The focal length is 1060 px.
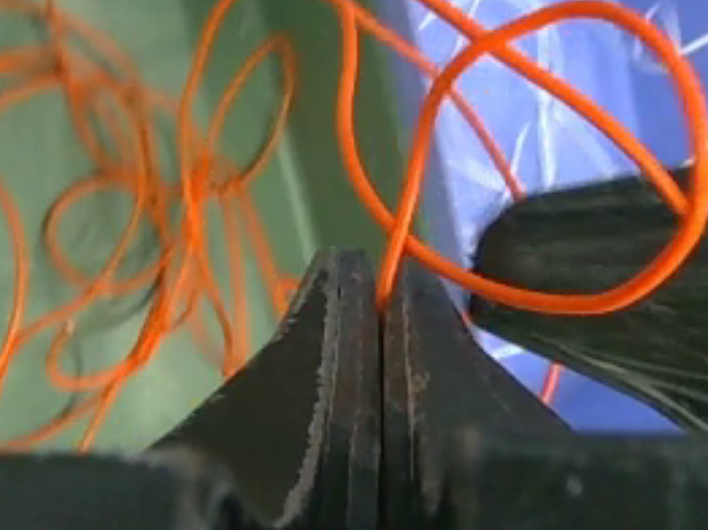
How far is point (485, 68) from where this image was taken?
1.246 ft

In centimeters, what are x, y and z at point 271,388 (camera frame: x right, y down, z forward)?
(-0.7, 1.1, 9.5)

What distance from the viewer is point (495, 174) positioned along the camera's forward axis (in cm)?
38.5

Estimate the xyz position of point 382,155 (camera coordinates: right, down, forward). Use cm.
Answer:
(0.8, -3.2, 30.4)

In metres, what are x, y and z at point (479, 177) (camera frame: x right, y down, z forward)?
(0.045, -0.032, 0.380)

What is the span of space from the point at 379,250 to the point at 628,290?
21.4 centimetres

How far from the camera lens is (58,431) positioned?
30.8cm

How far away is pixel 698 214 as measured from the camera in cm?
11.7

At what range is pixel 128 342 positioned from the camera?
0.317 metres

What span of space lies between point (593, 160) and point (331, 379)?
1.122ft

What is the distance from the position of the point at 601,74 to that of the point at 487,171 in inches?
2.94

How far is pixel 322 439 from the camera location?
0.083m

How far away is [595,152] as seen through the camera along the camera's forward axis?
0.420 meters

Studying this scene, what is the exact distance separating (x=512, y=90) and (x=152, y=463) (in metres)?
0.366

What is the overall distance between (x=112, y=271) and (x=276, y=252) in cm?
5.5

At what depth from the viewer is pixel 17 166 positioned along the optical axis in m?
0.289

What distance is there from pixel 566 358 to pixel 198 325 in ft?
0.687

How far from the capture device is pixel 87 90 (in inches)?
11.67
